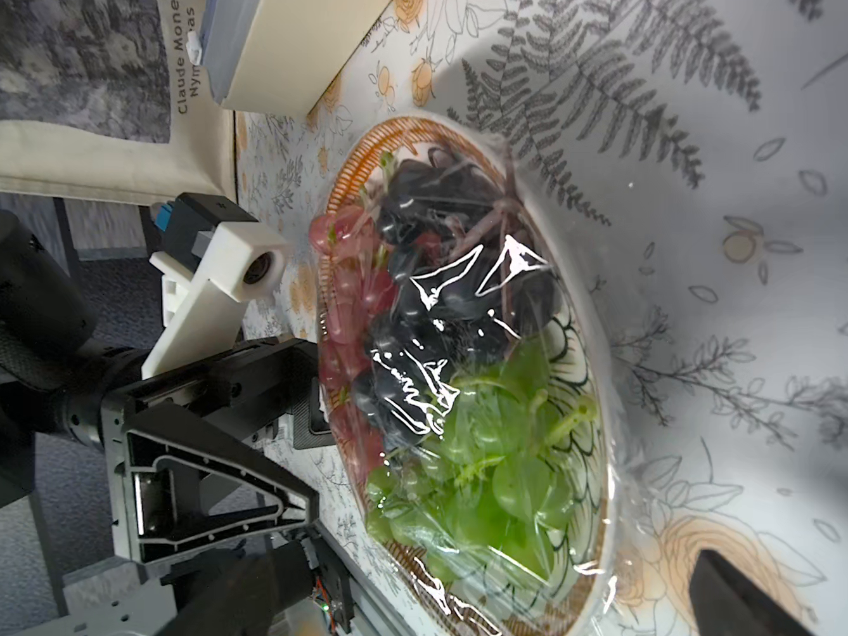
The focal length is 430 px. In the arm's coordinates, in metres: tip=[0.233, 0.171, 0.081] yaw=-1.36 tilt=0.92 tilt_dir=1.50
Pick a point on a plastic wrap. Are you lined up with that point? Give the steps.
Plastic wrap: pixel (471, 397)
Going straight down, the gripper lands at: (597, 501)
Offset right in the picture ~ -0.040 m
Offset up in the picture ~ 0.020 m
Picture right, in the arm's axes = (cos(yaw), sin(yaw)) = (cos(-1.36), sin(-1.36)) = (0.209, -0.978)
Picture up, in the arm's axes = (-sin(yaw), cos(yaw)) = (0.978, 0.209)
Move = offset right * picture right + offset up * picture up = -0.040 * (0.209, -0.978) + 0.020 * (0.978, 0.209) = (0.011, 0.043) m
Goal = tip + move = (0.233, 0.171) + (0.011, 0.043) = (0.244, 0.214) m
Length of the move = sqrt(0.011**2 + 0.043**2) = 0.044 m
Lined up (within 0.02 m)? 0.044 >= 0.02, so no
